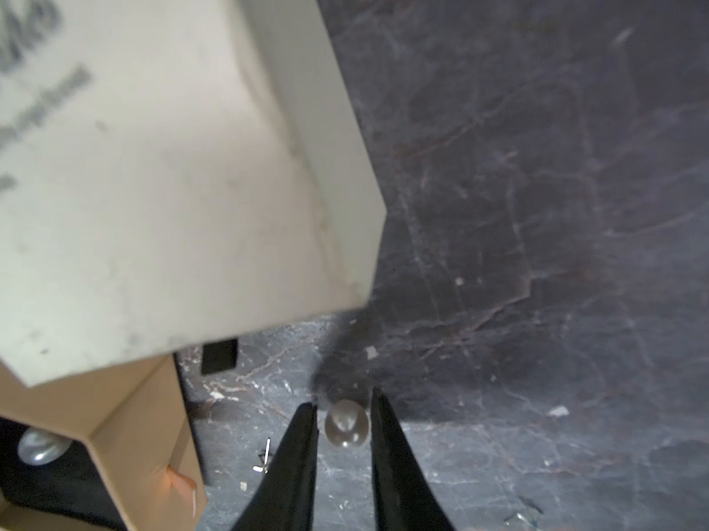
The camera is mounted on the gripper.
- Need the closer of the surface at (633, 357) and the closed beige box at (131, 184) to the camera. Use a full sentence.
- Comparing the surface at (633, 357) and the closed beige box at (131, 184), the smaller distance from the camera belongs to the closed beige box at (131, 184).
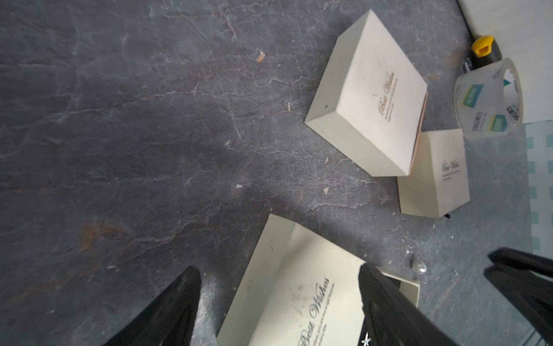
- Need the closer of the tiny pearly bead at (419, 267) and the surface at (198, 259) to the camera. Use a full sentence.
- Comparing the tiny pearly bead at (419, 267) and the surface at (198, 259), the smaller distance from the camera belongs to the surface at (198, 259).
